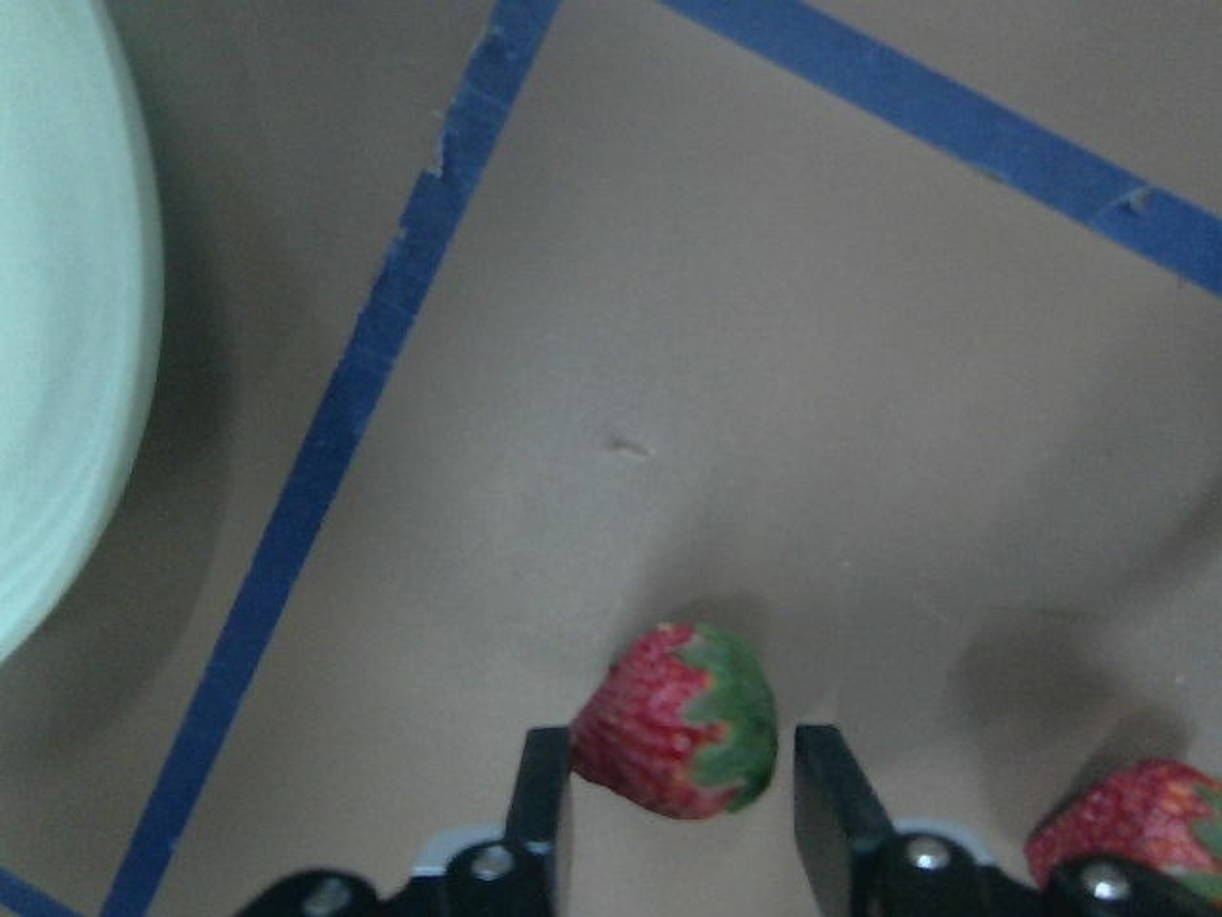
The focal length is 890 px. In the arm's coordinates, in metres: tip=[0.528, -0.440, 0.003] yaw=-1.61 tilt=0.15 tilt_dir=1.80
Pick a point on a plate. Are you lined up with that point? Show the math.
Plate: at (79, 214)
Going straight down, the gripper lands at: (681, 780)
Gap right in the image ≈ -0.101 m
Gap up in the image ≈ 0.103 m
Image right, in the arm's axes = (cos(yaw), sin(yaw)) = (cos(-1.61), sin(-1.61)) = (-0.039, -0.999)
Image up, in the arm's axes = (-sin(yaw), cos(yaw)) = (0.999, -0.039)
Move = gap right * image right + gap up * image up = -0.101 * (-0.039, -0.999) + 0.103 * (0.999, -0.039) = (0.107, 0.097) m
Goal = tip + move = (0.528, -0.440) + (0.107, 0.097) = (0.635, -0.343) m
Length of the move = sqrt(0.107^2 + 0.097^2) = 0.144 m
Lined up (within 0.02 m)? 0.144 >= 0.02, so no
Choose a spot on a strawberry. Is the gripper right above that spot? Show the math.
Strawberry: at (676, 734)
Going straight down, the gripper lands at: (681, 780)
Gap right in the image ≈ 0.001 m
Gap up in the image ≈ 0.017 m
Image right, in the arm's axes = (cos(yaw), sin(yaw)) = (cos(-1.61), sin(-1.61)) = (-0.039, -0.999)
Image up, in the arm's axes = (-sin(yaw), cos(yaw)) = (0.999, -0.039)
Move = gap right * image right + gap up * image up = 0.001 * (-0.039, -0.999) + 0.017 * (0.999, -0.039) = (0.017, -0.002) m
Goal = tip + move = (0.528, -0.440) + (0.017, -0.002) = (0.545, -0.442) m
Length of the move = sqrt(0.017^2 + (-0.002)^2) = 0.017 m
Lined up (within 0.02 m)? 0.017 < 0.02, so yes
